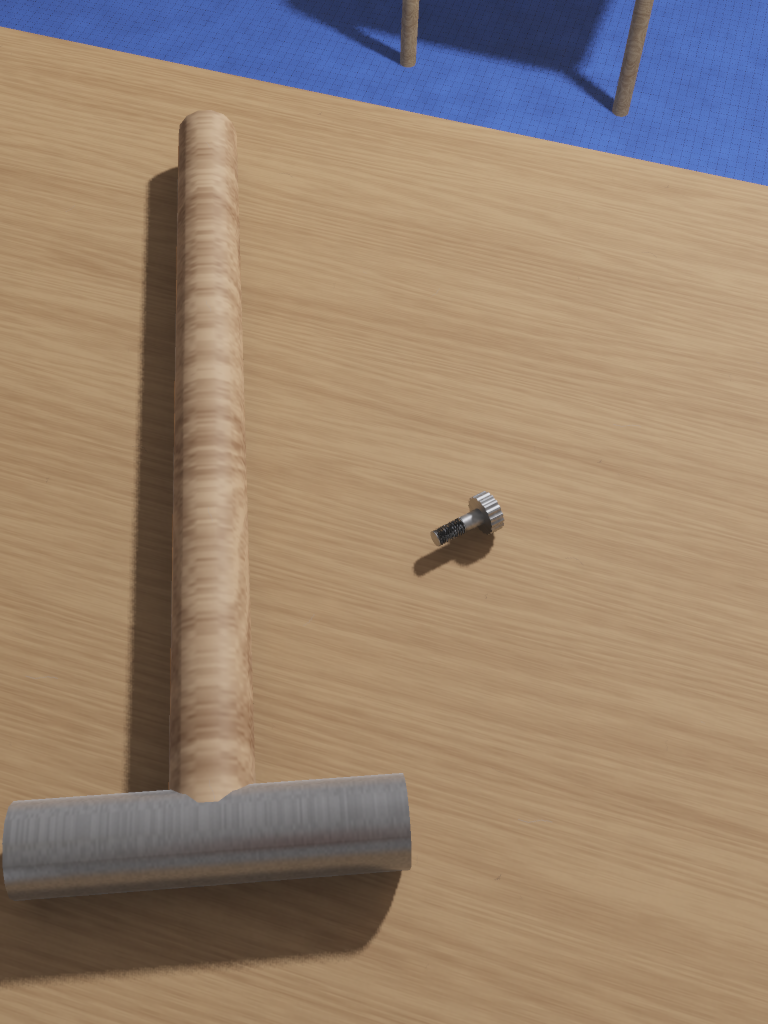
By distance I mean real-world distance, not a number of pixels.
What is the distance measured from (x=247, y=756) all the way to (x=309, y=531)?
96mm

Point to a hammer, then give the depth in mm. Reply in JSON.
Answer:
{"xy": [208, 637], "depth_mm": 364}

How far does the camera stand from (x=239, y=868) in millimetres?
330

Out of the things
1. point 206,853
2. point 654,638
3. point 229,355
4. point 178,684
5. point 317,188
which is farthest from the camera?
point 317,188

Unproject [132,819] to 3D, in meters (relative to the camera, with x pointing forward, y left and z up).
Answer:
(0.330, 0.069, -0.084)

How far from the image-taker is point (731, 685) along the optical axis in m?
0.389

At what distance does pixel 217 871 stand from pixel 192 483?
12.9cm

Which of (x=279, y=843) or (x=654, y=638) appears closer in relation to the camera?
(x=279, y=843)

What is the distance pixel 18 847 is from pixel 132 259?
257mm

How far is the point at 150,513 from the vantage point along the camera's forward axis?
0.421 meters

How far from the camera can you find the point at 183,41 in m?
2.134

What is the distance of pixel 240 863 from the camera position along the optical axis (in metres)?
0.330

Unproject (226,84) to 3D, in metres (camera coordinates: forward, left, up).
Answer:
(0.564, 0.073, 0.199)

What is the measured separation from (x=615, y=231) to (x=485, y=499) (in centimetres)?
16.6

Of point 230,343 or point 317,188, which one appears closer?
point 230,343

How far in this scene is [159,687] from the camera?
383mm

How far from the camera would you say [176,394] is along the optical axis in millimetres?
429

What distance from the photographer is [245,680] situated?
0.363 meters
